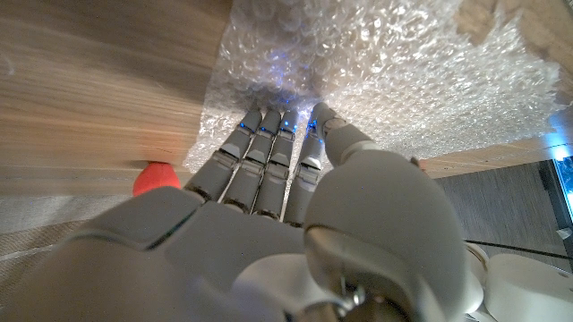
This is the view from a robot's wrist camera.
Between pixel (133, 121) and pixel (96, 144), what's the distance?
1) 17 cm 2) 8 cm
2
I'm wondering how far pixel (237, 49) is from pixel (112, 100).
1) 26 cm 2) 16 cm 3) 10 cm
3
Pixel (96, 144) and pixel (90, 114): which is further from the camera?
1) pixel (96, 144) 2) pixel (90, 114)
1
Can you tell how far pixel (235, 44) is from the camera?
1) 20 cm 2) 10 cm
2
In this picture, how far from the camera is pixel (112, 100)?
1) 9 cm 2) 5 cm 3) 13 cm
3
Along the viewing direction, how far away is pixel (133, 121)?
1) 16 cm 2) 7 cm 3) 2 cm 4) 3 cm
1
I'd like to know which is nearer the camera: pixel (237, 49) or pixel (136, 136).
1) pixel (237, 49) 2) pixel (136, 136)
1
